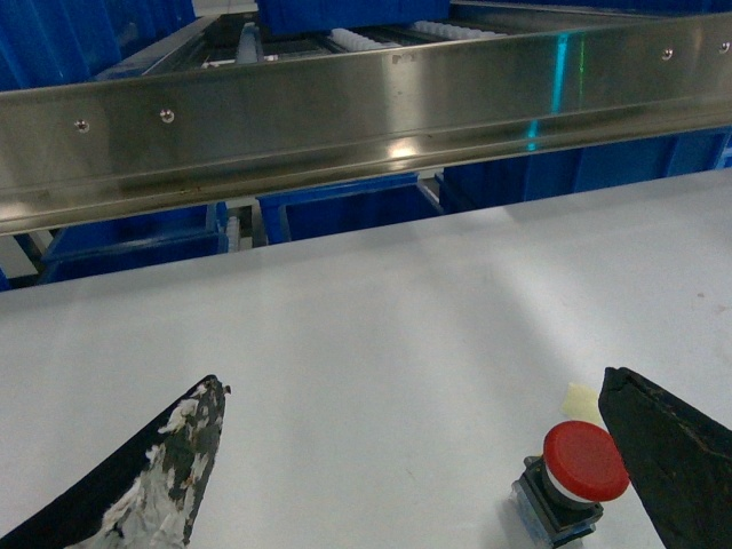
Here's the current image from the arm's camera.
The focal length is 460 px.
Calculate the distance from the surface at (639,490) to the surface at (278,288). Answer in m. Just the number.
0.346
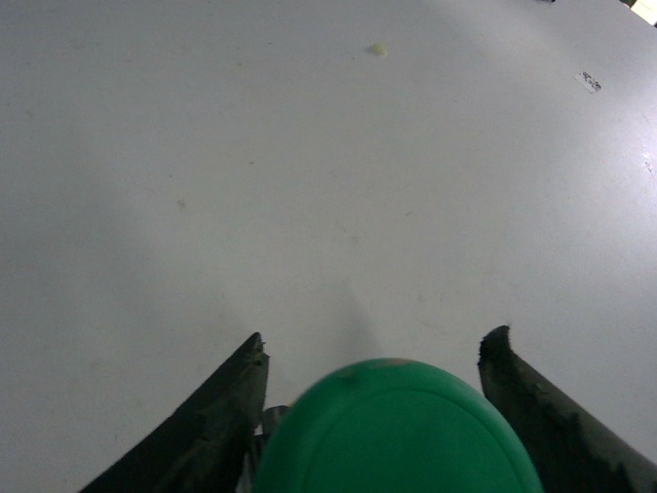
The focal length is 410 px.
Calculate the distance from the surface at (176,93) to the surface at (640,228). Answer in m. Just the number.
0.230
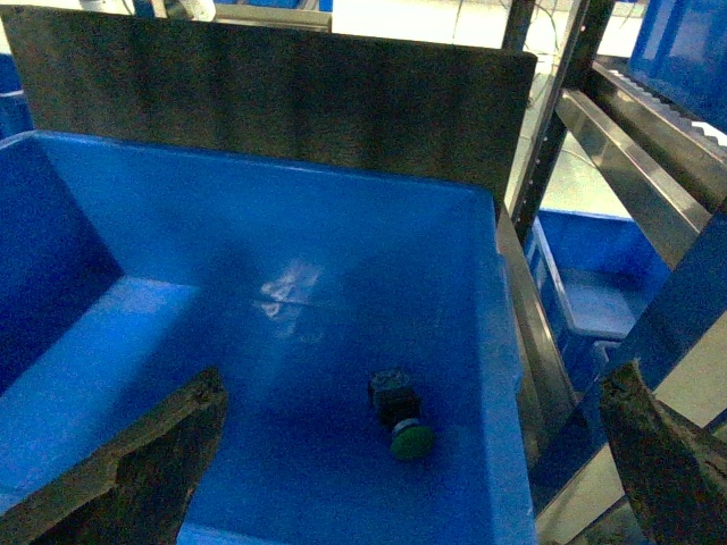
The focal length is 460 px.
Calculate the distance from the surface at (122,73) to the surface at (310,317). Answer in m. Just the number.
0.292
